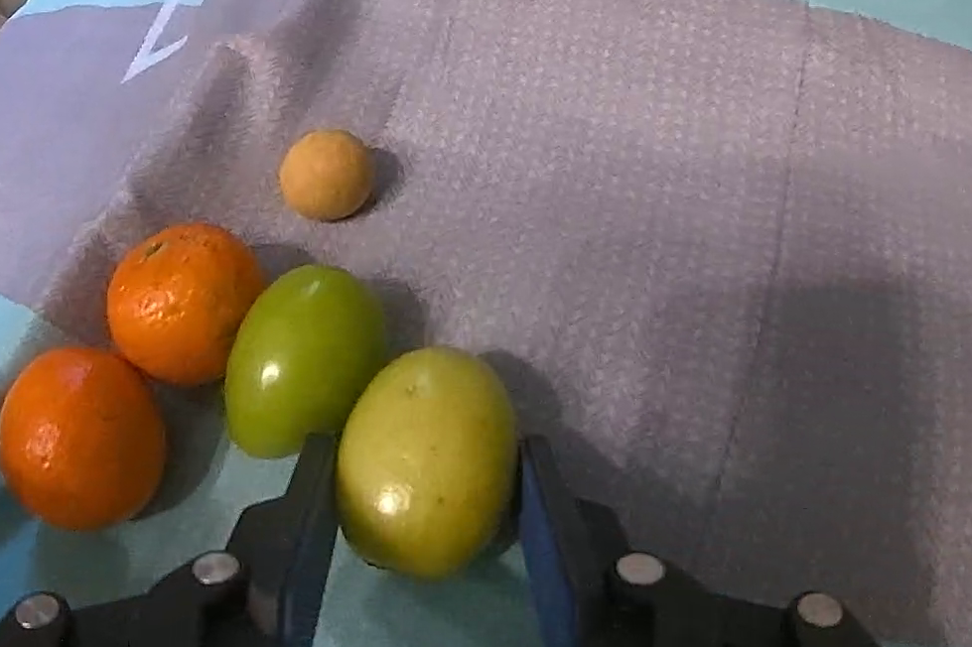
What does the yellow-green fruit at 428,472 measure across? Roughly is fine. roughly 3 centimetres
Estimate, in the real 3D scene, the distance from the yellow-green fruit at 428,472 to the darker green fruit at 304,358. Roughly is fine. roughly 4 centimetres
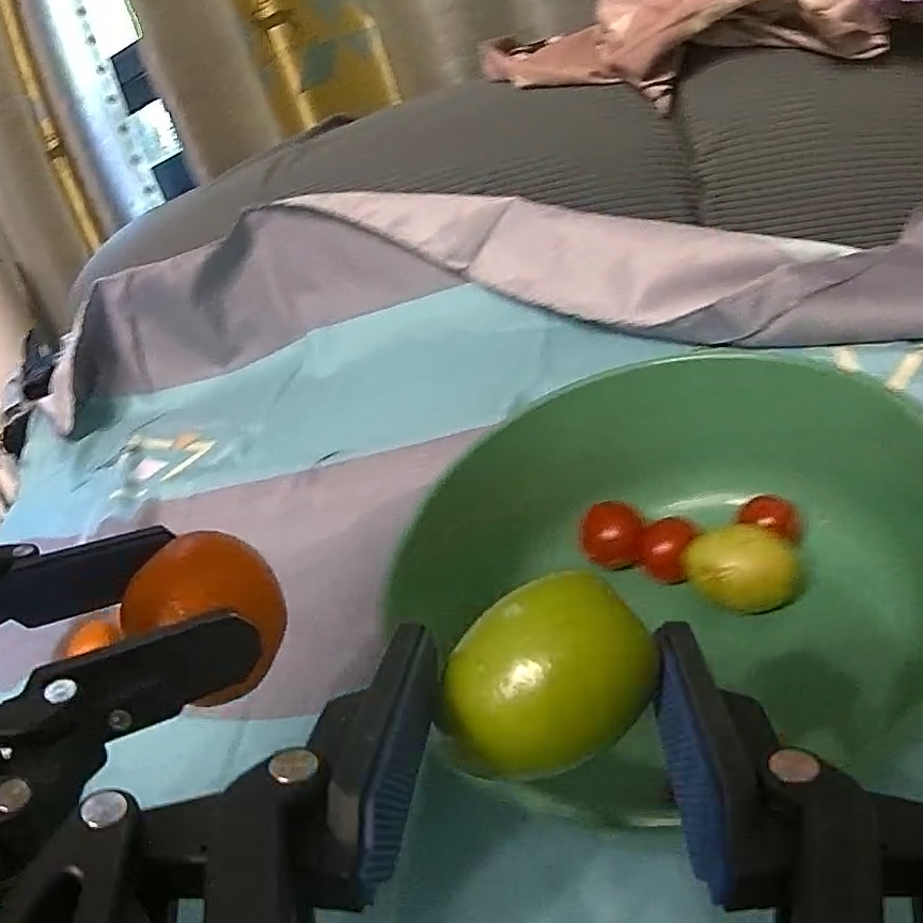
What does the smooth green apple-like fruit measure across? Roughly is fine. roughly 4 centimetres
